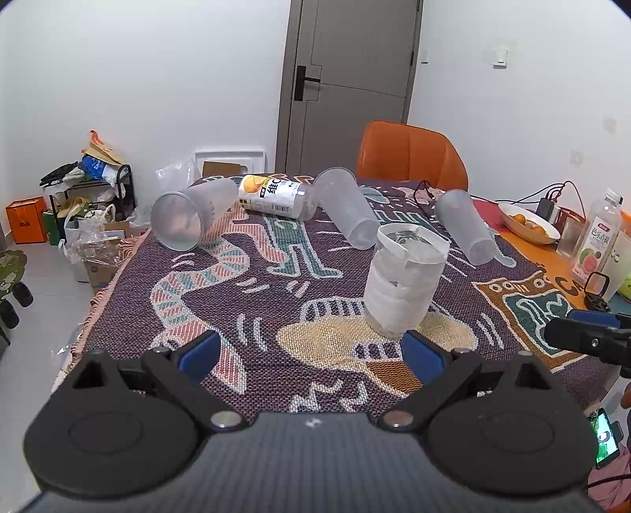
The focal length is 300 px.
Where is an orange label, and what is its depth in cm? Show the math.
Position in the image: (276, 195)
Edges: (267, 213), (273, 178)
Span in the image = √((273 − 267)² + (213 − 178)²) = 36 px
Physical span ≈ 5.9 cm
Depth = focal length × physical span / span in the image = 300 × 5.9 / 36 = 49.2 cm
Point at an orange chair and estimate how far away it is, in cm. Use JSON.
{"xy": [412, 153], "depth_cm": 101.5}
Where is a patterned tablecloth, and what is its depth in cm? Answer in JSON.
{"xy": [237, 300], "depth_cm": 31.2}
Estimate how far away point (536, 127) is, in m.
0.82
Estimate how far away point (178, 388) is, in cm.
7.0
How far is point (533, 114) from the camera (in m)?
0.82
